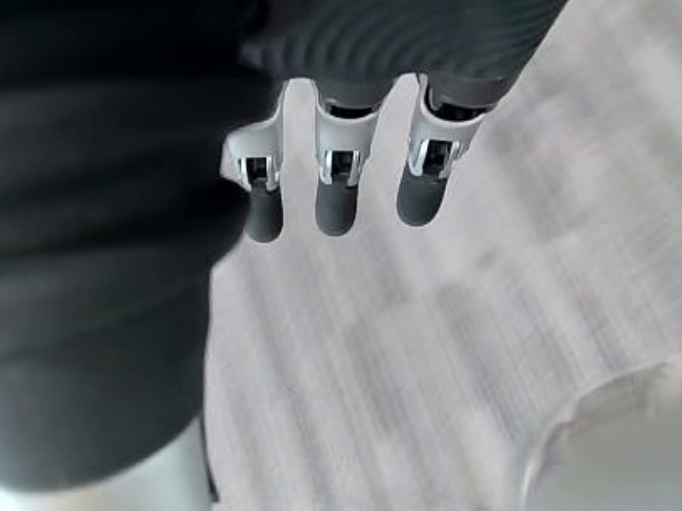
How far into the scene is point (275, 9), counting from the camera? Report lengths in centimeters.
6.4
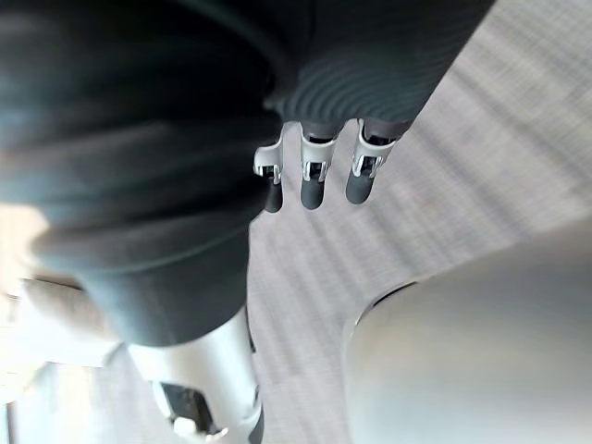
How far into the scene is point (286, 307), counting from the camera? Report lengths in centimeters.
70.1
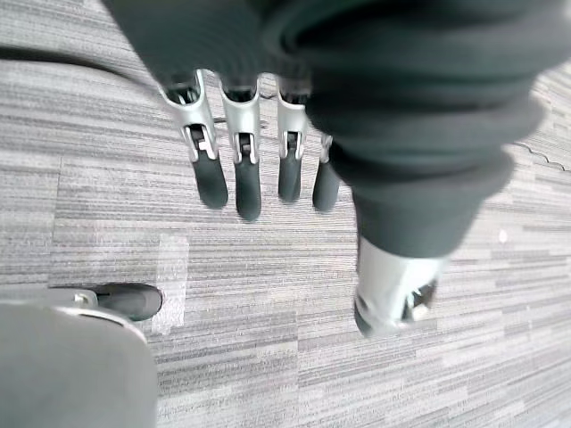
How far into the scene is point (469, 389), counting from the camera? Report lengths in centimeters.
82.4
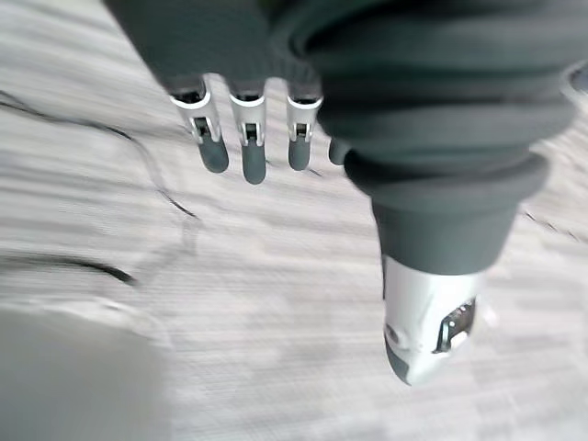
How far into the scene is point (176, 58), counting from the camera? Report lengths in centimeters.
6.5
